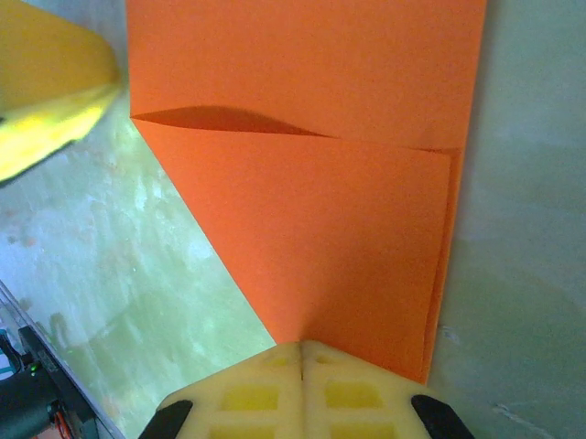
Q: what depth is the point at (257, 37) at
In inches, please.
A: It's roughly 3.0 in from the lens.
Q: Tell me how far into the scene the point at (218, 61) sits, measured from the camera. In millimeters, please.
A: 87 mm or so.
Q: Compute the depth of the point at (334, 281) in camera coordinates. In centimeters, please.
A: Roughly 7.9 cm from the viewpoint.
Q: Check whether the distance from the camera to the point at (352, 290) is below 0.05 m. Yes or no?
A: No.
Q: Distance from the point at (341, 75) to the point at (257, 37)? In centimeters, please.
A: Best guess: 2.4 cm.
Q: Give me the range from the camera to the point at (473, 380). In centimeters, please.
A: 6.5 cm, roughly.
